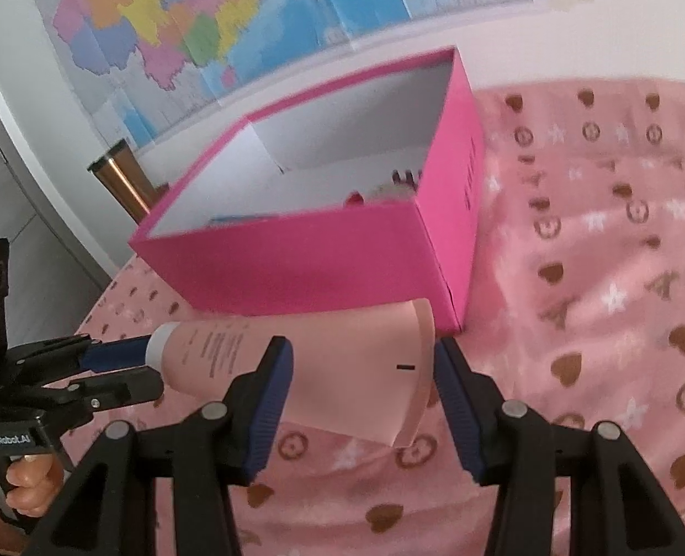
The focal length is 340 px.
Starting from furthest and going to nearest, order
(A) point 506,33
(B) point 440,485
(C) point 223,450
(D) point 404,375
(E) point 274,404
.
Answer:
1. (A) point 506,33
2. (B) point 440,485
3. (D) point 404,375
4. (E) point 274,404
5. (C) point 223,450

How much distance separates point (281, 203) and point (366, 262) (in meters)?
0.265

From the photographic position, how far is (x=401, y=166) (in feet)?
1.136

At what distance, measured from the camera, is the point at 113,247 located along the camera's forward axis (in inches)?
47.25

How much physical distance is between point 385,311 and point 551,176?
0.230 metres

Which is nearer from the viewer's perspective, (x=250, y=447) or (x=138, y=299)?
(x=250, y=447)

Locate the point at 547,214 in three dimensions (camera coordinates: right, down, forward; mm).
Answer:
(154, -47, 220)

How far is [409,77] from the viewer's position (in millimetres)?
295

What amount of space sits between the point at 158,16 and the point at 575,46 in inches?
22.40

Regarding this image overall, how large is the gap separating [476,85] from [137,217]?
573 millimetres

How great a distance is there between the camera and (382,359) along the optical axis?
0.399 feet

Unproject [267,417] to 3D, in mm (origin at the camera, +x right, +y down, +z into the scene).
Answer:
(-20, 37, 84)

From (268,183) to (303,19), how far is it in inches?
8.98

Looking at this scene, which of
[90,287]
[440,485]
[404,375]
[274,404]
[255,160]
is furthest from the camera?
[90,287]

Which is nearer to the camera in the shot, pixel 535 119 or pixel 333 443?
pixel 333 443

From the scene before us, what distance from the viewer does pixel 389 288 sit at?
183mm

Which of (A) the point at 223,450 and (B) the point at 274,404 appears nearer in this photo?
(A) the point at 223,450

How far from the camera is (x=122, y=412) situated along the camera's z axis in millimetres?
278

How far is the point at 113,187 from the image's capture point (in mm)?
477

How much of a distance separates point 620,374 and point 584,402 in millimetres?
26

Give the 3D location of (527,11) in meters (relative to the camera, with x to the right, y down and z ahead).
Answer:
(0.178, -0.258, 0.217)

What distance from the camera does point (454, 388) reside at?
8.9 cm

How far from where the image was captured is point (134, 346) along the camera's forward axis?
0.603 feet
